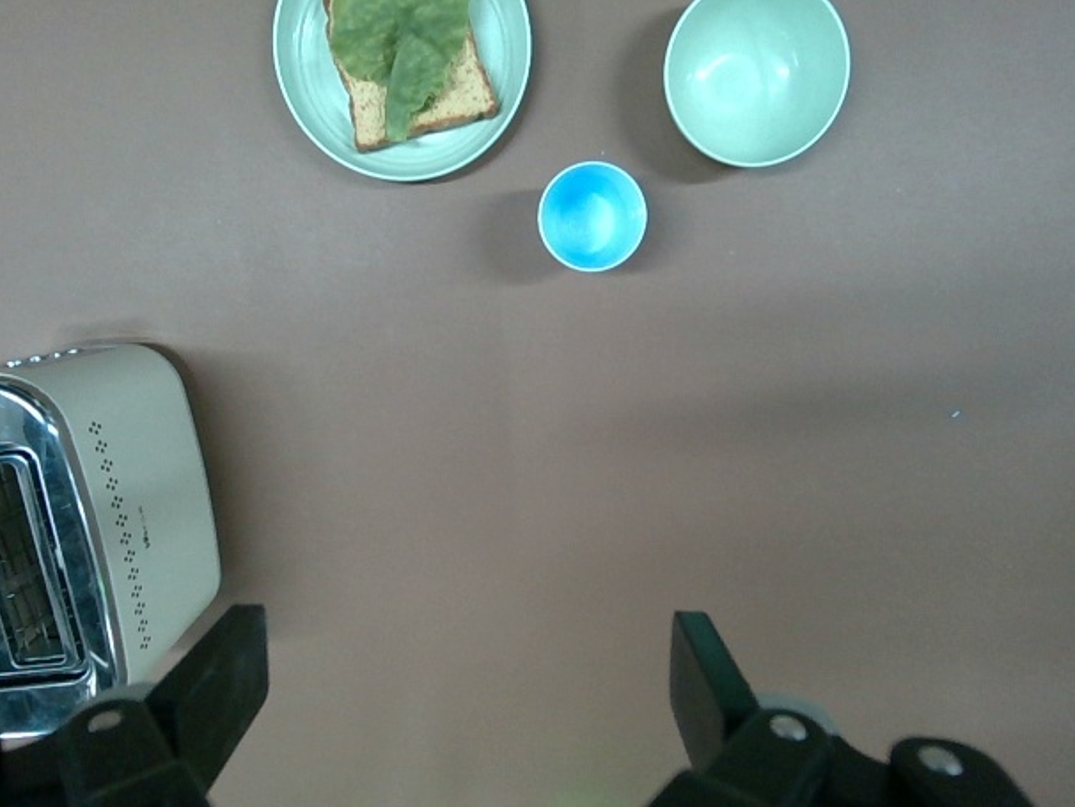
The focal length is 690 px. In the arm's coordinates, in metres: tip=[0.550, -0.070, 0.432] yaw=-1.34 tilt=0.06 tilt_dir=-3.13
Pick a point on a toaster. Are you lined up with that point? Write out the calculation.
Toaster: pixel (75, 497)
Going straight down, the gripper lands at: (507, 386)
Offset right in the image ≈ -0.273 m
Offset up in the image ≈ -0.041 m
Image right, in the arm's axes = (cos(yaw), sin(yaw)) = (cos(-1.34), sin(-1.34)) = (0.229, -0.973)
Image up, in the arm's axes = (-sin(yaw), cos(yaw)) = (0.973, 0.229)
Move = offset right × image right + offset up × image up = -0.273 × (0.229, -0.973) + (-0.041) × (0.973, 0.229) = (-0.102, 0.256) m
New position = tip + move = (0.550, -0.070) + (-0.102, 0.256) = (0.448, 0.186) m
Distance to move = √((-0.102)² + 0.256²) = 0.276 m
Lined up (within 0.02 m)? 0.276 ≥ 0.02, so no
